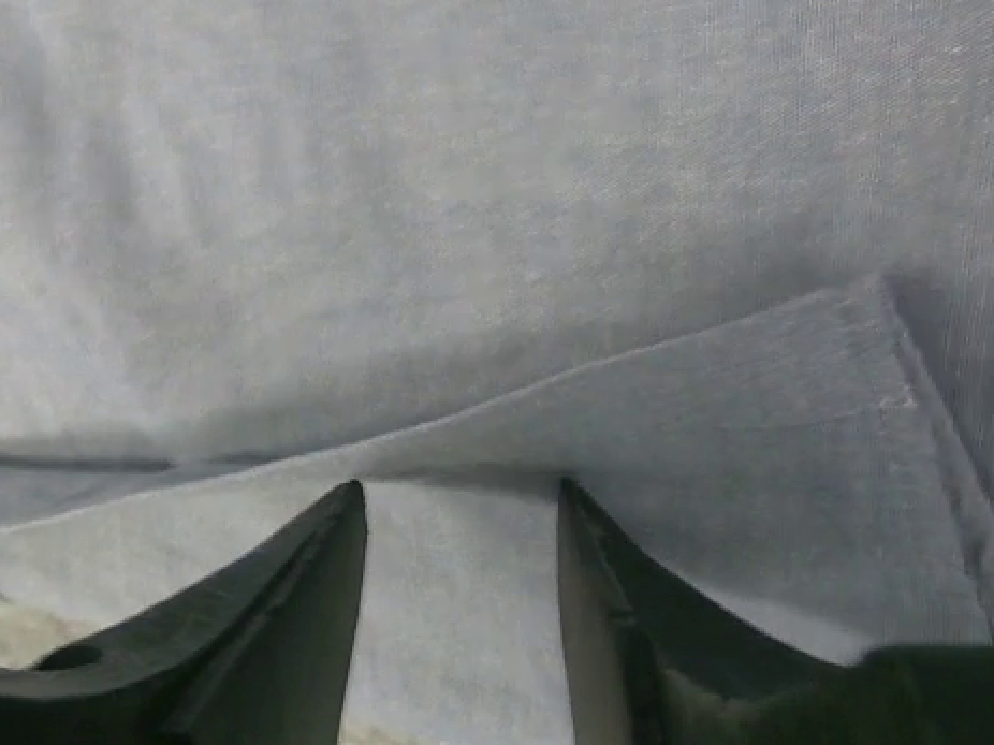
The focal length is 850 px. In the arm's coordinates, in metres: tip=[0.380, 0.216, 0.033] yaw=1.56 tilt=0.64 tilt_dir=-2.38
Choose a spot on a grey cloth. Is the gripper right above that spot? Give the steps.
Grey cloth: pixel (228, 200)
Going straight down, the gripper lands at: (497, 468)
Offset right in the picture ≈ -0.060 m
Offset up in the picture ≈ 0.046 m
Picture right, in the arm's axes = (cos(yaw), sin(yaw)) = (cos(1.56), sin(1.56)) = (0.011, 1.000)
Picture up, in the arm's axes = (-sin(yaw), cos(yaw)) = (-1.000, 0.011)
Move = offset right · picture right + offset up · picture up = -0.060 · (0.011, 1.000) + 0.046 · (-1.000, 0.011) = (-0.047, -0.059) m
Goal = tip + move = (0.380, 0.216) + (-0.047, -0.059) = (0.333, 0.157) m
Length of the move = √((-0.047)² + (-0.059)²) = 0.075 m
Lined up (within 0.02 m)? 0.075 ≥ 0.02, so no
